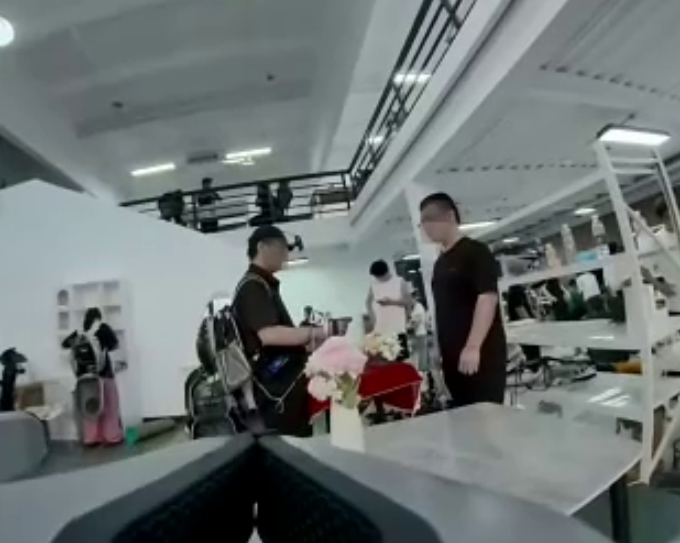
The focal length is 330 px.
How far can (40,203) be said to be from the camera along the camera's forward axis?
335.1cm

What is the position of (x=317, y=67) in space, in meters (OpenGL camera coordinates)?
(-0.294, 4.093, -6.068)

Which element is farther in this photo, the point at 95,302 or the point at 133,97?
the point at 133,97

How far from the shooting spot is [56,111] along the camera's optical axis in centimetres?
468.4

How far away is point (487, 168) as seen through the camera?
13.745 feet

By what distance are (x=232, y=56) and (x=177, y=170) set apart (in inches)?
149.22

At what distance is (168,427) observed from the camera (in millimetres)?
3263

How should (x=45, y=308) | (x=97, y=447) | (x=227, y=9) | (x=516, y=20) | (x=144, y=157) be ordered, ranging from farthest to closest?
(x=144, y=157), (x=227, y=9), (x=45, y=308), (x=97, y=447), (x=516, y=20)

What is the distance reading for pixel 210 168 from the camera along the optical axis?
8.07 m

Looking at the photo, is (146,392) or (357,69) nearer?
(146,392)

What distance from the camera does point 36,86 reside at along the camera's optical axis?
395.9 cm

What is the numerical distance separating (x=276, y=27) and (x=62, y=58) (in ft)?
12.33

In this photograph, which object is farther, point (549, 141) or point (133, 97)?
point (133, 97)

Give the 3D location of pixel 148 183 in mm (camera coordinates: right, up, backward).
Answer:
(-5044, 2418, -7736)

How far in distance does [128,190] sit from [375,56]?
693.5 cm

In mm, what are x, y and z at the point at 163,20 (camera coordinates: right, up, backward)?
(-2594, 4076, -4030)

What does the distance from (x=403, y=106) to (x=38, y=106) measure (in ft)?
20.96

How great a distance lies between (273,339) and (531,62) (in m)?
2.22

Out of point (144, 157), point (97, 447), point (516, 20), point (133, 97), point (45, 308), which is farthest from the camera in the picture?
point (144, 157)

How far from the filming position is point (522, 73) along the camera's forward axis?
1906 millimetres

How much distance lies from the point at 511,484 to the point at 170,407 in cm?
395.0

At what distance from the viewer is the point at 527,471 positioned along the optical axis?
24.25 inches

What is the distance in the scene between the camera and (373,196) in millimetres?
4491
